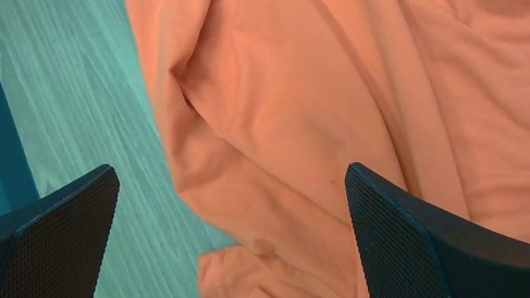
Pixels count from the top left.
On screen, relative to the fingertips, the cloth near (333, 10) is higher.
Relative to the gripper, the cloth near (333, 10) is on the right.
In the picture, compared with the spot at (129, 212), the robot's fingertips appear higher.
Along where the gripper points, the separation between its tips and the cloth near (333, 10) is 16.8 cm.
